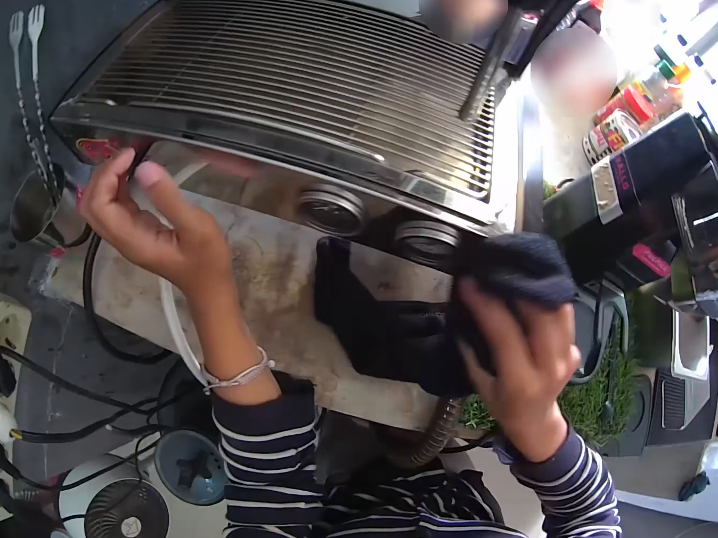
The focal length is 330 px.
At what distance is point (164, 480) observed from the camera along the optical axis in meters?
0.268

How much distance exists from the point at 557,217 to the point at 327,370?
10.83 inches

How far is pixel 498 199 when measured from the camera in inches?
6.86

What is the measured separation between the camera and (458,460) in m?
0.431

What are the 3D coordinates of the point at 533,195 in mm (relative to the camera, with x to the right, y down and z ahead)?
(118, -51, 195)

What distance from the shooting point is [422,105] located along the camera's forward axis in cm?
18.3

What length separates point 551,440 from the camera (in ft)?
0.613

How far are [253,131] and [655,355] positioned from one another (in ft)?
1.904

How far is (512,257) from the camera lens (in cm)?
15.5

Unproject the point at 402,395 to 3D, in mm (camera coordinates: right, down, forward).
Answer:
(39, 114, 278)

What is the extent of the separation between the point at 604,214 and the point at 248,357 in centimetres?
31.7

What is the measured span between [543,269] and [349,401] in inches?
7.58

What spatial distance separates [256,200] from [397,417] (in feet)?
0.788

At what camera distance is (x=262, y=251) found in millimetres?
288

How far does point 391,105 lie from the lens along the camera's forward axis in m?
0.179

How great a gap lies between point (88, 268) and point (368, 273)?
0.271 meters

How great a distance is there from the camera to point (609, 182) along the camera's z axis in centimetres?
22.2

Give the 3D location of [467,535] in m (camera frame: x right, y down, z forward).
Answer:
(0.089, 0.216, 0.189)
